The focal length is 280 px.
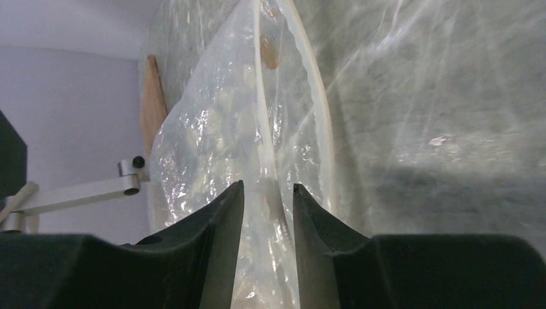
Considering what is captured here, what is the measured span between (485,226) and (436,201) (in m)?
0.019

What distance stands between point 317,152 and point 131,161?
479 mm

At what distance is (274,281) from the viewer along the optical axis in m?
0.222

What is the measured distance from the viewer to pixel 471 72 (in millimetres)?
106

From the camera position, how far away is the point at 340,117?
165 mm

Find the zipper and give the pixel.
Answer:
(261, 116)

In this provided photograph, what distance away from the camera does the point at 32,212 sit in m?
0.459

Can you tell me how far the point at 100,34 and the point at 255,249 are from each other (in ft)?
2.289

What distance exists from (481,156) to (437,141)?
0.017 metres

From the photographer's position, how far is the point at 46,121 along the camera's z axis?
2.442ft

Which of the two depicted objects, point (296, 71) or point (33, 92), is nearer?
point (296, 71)

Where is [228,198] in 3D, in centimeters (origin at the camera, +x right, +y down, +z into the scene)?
(-2.0, 1.9, 11.5)

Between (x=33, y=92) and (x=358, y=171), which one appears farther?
(x=33, y=92)

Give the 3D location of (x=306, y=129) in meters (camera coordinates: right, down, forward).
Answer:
(0.019, -0.016, 0.191)

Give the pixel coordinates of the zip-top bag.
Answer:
(207, 142)

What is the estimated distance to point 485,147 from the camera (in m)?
0.104

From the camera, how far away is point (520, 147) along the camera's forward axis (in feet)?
0.313

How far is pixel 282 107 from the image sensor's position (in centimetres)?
21.2

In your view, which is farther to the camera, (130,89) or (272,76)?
(130,89)
